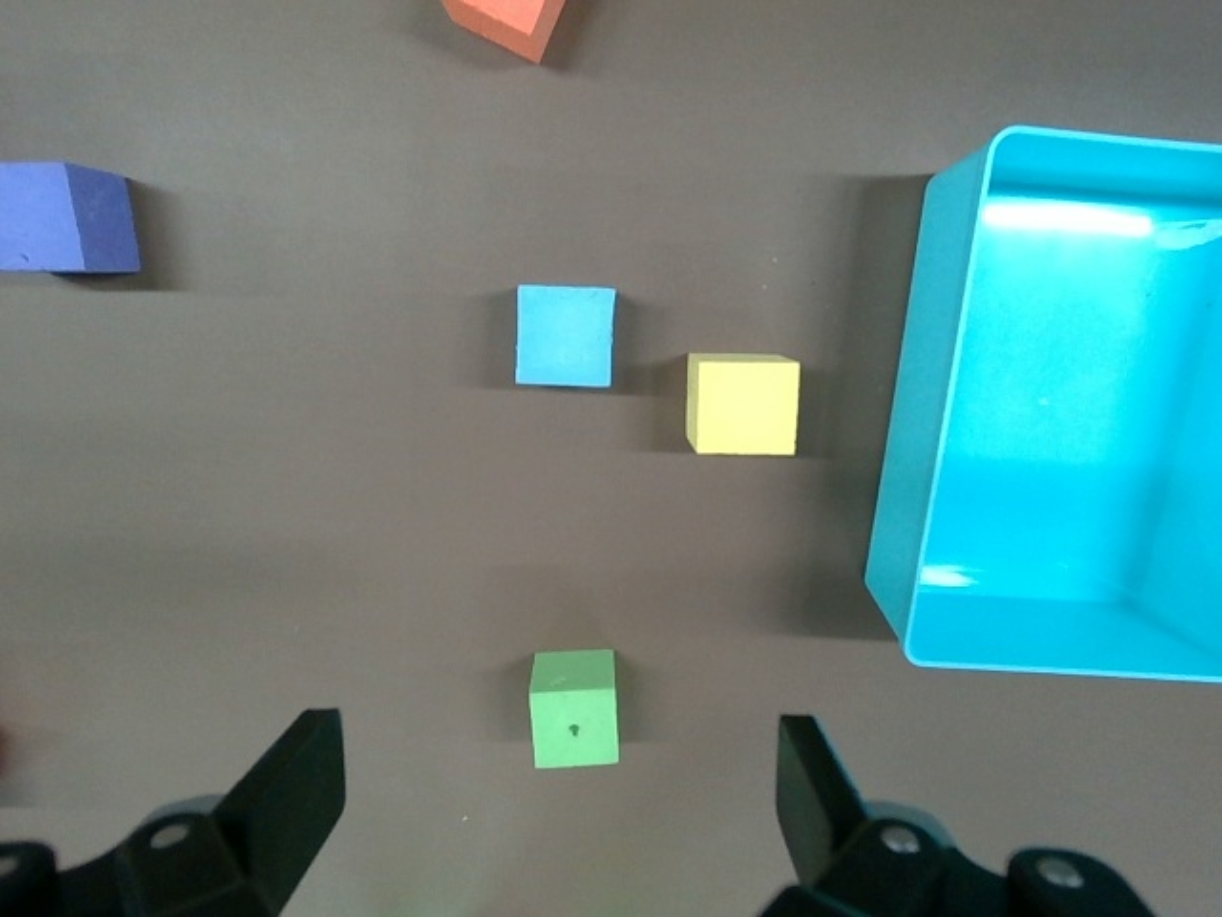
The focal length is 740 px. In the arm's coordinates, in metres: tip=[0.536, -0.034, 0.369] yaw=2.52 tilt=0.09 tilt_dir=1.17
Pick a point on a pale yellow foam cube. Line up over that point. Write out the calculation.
Pale yellow foam cube: pixel (739, 392)
Going straight down, the gripper lands at: (584, 439)
Error right in the picture ≈ 0.099 m
Error up in the picture ≈ 0.039 m
Picture right, in the arm's axes = (cos(yaw), sin(yaw)) = (cos(2.52), sin(2.52)) = (-0.813, 0.582)
Picture up, in the arm's axes = (-sin(yaw), cos(yaw)) = (-0.582, -0.813)
Move = error right × picture right + error up × picture up = 0.099 × (-0.813, 0.582) + 0.039 × (-0.582, -0.813) = (-0.103, 0.026) m
Goal = tip + move = (0.536, -0.034) + (-0.103, 0.026) = (0.433, -0.008) m
Length of the move = √((-0.103)² + 0.026²) = 0.106 m
Lined up to begin with (within 0.02 m)? 0.106 ≥ 0.02, so no
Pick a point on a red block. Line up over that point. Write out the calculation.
Red block: pixel (520, 29)
Going straight down, the gripper lands at: (584, 439)
Error right in the picture ≈ -0.031 m
Error up in the picture ≈ 0.251 m
Picture right, in the arm's axes = (cos(yaw), sin(yaw)) = (cos(2.52), sin(2.52)) = (-0.813, 0.582)
Picture up, in the arm's axes = (-sin(yaw), cos(yaw)) = (-0.582, -0.813)
Move = error right × picture right + error up × picture up = -0.031 × (-0.813, 0.582) + 0.251 × (-0.582, -0.813) = (-0.121, -0.222) m
Goal = tip + move = (0.536, -0.034) + (-0.121, -0.222) = (0.415, -0.256) m
Length of the move = √((-0.121)² + (-0.222)²) = 0.253 m
Lined up to begin with (within 0.02 m)? 0.253 ≥ 0.02, so no
